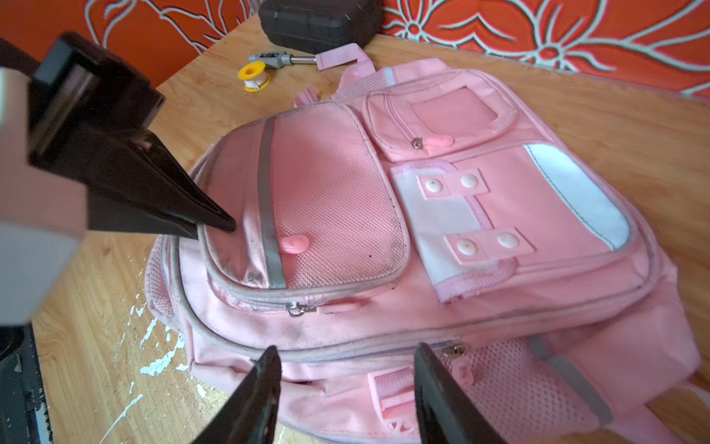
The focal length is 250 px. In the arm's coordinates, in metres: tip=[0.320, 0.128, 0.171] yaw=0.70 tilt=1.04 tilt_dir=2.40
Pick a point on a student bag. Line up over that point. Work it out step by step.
Student bag: pixel (510, 215)
Going straight down, the gripper lands at: (368, 365)
Offset right in the image ≈ 0.119 m
Offset up in the image ≈ 0.097 m
Image right, in the arm's axes = (cos(yaw), sin(yaw)) = (cos(0.70), sin(0.70)) = (0.765, 0.644)
Image up, in the arm's axes = (-sin(yaw), cos(yaw)) = (-0.644, 0.765)
Move = offset right × image right + offset up × image up = 0.119 × (0.765, 0.644) + 0.097 × (-0.644, 0.765) = (0.029, 0.151) m
Target = tip + move = (0.320, 0.128) + (0.029, 0.151) = (0.349, 0.279) m
Length of the move = √(0.029² + 0.151²) = 0.154 m
Already lined up (within 0.02 m)? 0.154 ≥ 0.02, so no
